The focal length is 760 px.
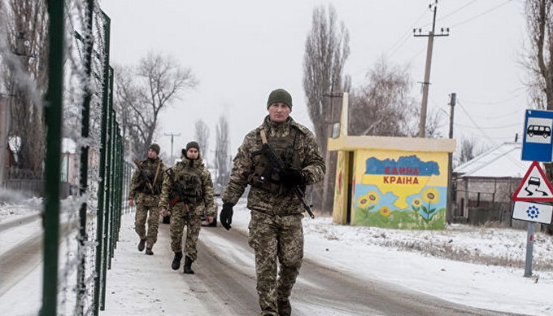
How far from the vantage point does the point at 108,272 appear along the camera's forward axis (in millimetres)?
9616

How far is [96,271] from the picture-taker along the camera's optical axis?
4.94 meters

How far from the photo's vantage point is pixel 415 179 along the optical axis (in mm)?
26195

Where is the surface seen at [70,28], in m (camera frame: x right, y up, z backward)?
(-0.78, 0.49, -2.87)

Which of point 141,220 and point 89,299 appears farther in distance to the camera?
point 141,220

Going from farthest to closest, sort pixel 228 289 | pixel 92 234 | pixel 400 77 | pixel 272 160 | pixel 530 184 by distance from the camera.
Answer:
1. pixel 400 77
2. pixel 530 184
3. pixel 228 289
4. pixel 272 160
5. pixel 92 234

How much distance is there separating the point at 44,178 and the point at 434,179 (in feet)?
80.7

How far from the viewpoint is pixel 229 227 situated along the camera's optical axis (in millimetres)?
6500

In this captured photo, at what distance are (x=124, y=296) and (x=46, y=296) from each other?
210 inches

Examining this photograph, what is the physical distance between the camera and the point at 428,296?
31.2ft

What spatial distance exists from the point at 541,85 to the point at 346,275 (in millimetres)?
16414

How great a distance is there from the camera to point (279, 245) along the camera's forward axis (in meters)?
6.61

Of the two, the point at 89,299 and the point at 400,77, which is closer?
the point at 89,299

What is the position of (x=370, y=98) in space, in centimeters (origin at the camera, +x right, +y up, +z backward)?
(756, 474, -6125)

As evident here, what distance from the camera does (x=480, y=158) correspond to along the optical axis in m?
68.7

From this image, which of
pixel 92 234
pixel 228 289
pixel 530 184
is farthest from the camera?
pixel 530 184

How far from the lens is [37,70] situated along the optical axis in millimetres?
2384

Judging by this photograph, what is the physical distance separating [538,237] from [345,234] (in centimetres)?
721

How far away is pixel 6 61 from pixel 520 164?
211 feet

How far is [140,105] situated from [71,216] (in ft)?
190

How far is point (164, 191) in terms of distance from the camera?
35.2 ft

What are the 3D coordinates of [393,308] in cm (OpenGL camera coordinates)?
(123, -159, -805)

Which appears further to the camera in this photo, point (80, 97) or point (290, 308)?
point (290, 308)
